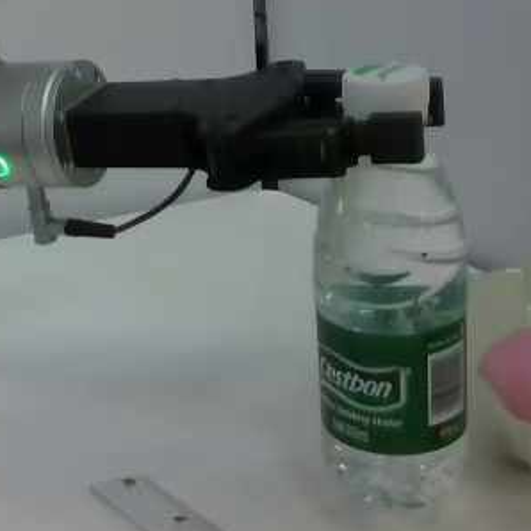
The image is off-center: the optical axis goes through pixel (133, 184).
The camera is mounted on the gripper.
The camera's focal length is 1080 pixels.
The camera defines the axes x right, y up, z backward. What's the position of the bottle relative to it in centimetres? (10.0, -3.7, -41.9)
